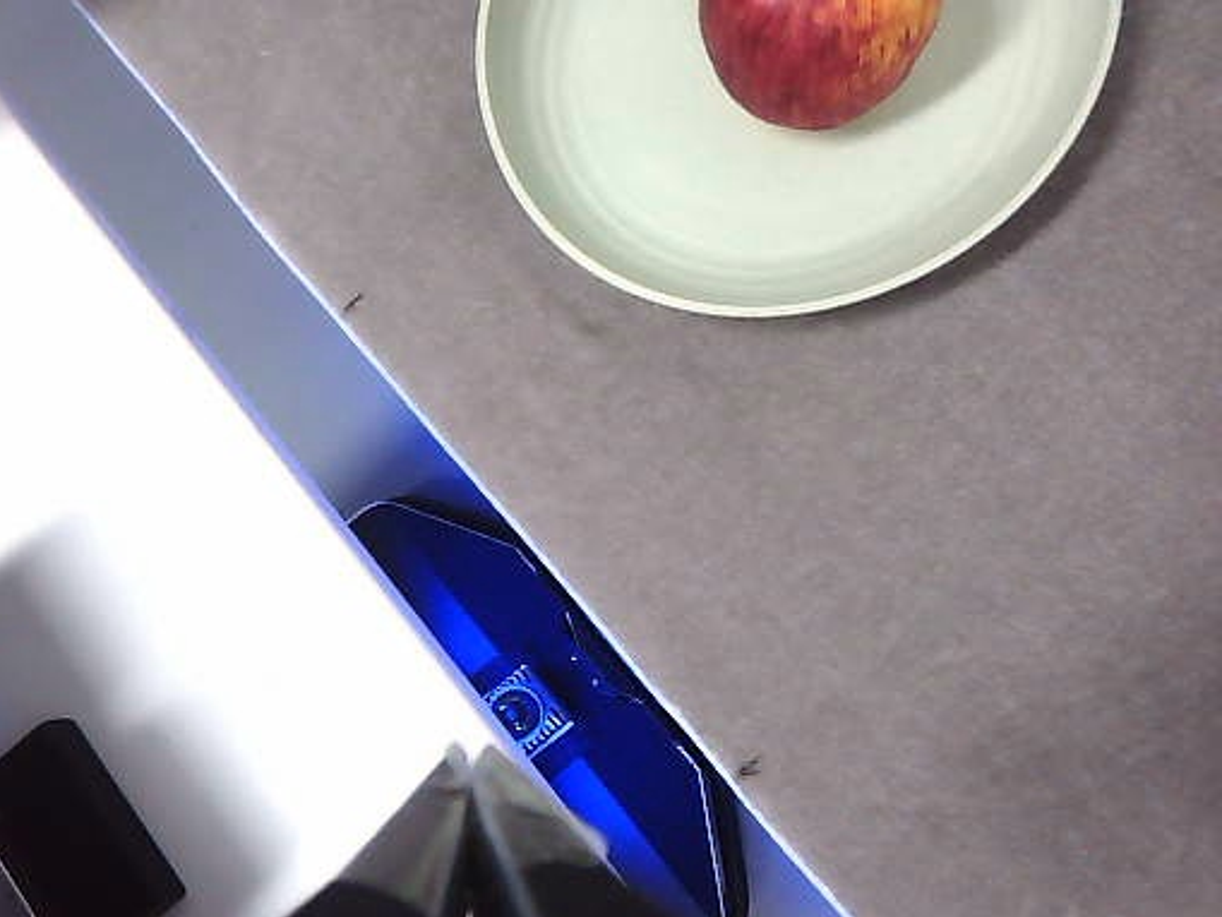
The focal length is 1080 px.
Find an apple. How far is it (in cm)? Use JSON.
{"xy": [819, 54], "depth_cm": 31.5}
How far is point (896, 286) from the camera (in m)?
0.358
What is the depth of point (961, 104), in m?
0.356
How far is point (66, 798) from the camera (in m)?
0.390
